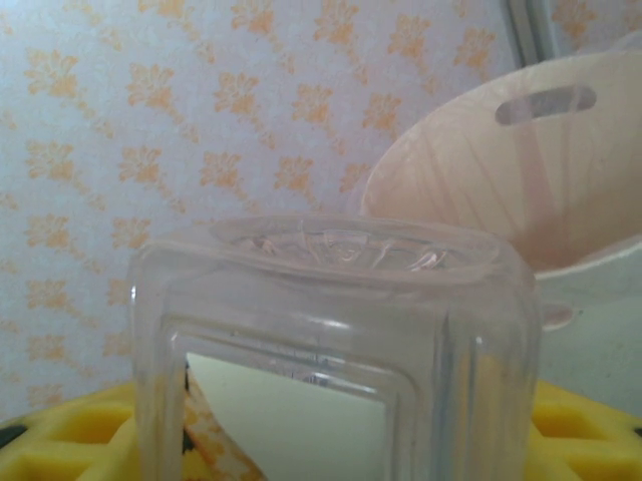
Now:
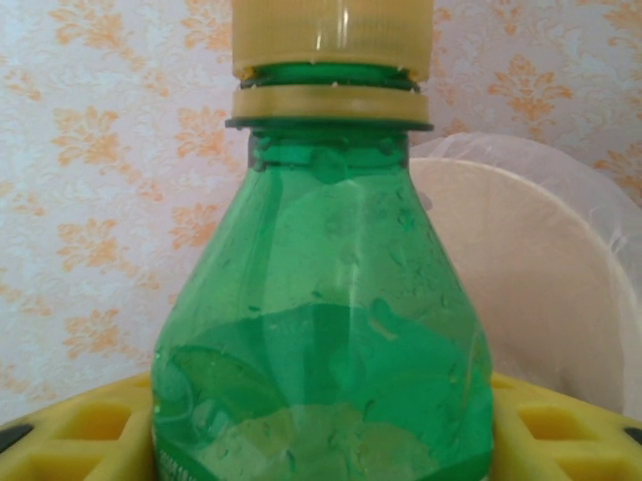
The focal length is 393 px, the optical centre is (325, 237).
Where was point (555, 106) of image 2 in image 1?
out of view
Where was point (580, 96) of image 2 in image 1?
out of view
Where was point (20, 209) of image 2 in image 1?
[282, 65]
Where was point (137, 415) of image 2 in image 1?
on the gripper
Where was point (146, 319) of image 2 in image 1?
[328, 176]
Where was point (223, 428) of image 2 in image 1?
moved
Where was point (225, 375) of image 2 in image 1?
moved
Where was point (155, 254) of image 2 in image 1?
[349, 126]
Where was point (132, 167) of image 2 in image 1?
[355, 53]
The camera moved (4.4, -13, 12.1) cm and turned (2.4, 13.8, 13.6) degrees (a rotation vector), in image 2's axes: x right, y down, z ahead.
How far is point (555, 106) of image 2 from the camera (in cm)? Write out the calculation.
In image 1: out of view, so can't triangulate
Depth by eye ≈ 26.2 cm
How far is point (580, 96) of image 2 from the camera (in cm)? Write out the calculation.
In image 1: out of view, so can't triangulate
Depth by eye ≈ 24.2 cm
